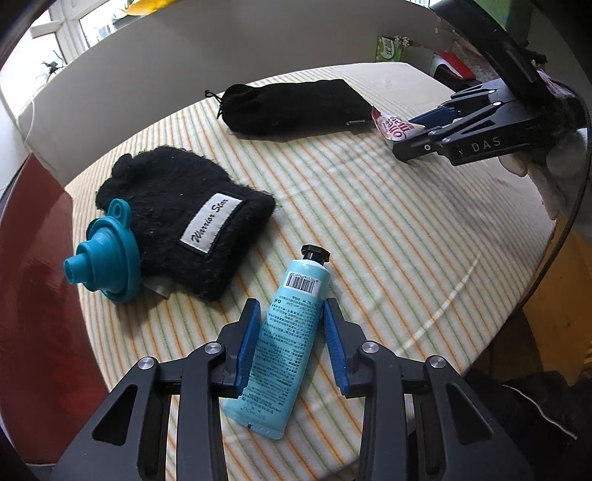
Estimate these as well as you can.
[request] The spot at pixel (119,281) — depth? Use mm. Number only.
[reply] 116
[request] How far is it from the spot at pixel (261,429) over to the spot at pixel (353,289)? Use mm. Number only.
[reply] 95
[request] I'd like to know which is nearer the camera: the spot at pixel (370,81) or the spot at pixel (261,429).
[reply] spot at pixel (261,429)
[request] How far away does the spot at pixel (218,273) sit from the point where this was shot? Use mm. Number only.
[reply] 122
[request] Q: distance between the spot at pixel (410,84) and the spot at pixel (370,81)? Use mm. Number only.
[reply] 81
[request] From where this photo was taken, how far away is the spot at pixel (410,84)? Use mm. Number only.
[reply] 265
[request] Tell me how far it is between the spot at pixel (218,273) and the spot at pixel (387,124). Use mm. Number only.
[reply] 192
